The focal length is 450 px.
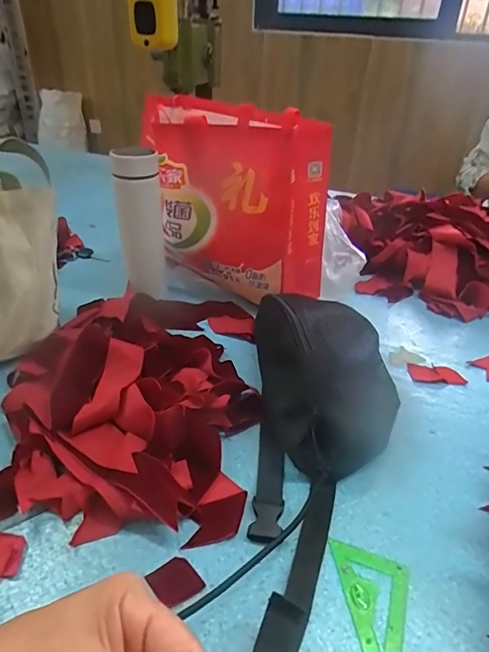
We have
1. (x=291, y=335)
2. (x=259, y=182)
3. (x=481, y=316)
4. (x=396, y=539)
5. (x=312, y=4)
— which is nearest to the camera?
(x=396, y=539)

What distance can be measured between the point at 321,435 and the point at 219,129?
0.395 m

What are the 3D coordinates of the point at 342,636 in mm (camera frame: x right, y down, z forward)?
(70, 224, 324)

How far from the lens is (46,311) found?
0.534 m

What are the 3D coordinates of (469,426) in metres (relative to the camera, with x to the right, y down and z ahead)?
(0.252, 0.113, 0.503)

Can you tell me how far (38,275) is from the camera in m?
0.508

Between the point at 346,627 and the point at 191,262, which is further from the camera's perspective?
the point at 191,262

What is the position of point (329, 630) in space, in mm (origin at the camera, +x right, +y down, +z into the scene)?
(62, 222, 327)

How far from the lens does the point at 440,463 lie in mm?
459

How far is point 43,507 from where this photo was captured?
0.391 m

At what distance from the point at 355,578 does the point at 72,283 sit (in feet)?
2.131

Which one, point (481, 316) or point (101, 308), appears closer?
point (101, 308)

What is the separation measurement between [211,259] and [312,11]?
7.614 feet

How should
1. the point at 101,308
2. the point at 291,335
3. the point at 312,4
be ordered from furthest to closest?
the point at 312,4
the point at 101,308
the point at 291,335

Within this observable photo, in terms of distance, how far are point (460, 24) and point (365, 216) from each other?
6.757 feet

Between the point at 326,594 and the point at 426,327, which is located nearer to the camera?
the point at 326,594

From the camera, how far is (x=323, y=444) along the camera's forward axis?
433mm

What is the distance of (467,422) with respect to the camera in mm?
509

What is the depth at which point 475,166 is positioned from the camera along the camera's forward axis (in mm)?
1231

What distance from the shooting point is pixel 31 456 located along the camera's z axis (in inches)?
16.71

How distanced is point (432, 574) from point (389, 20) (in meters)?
2.763

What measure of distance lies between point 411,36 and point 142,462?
2601 mm

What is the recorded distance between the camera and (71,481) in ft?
1.318
